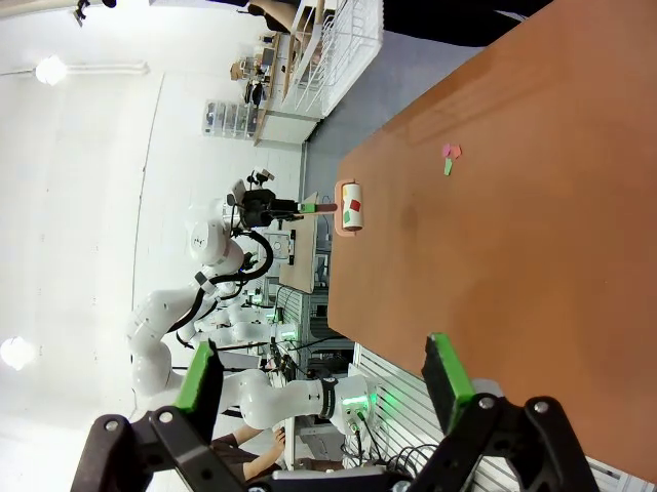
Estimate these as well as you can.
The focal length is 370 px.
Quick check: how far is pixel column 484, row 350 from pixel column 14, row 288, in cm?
~427.3 cm

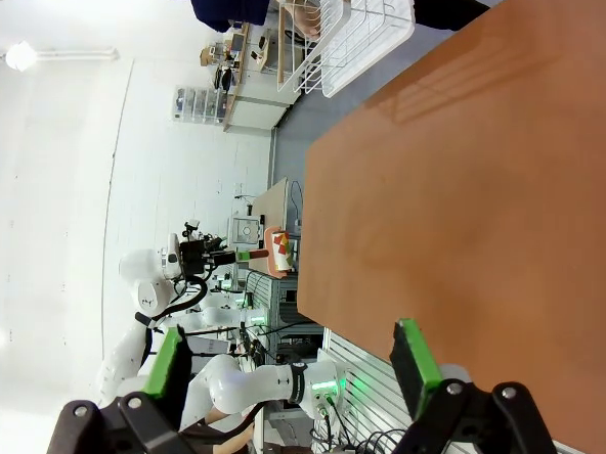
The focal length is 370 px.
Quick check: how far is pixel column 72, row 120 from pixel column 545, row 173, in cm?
~420.4 cm

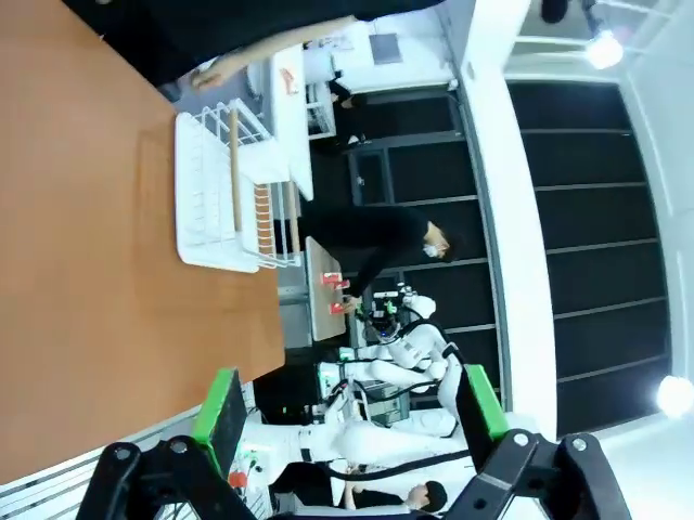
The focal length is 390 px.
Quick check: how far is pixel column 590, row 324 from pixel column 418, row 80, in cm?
~420.3 cm

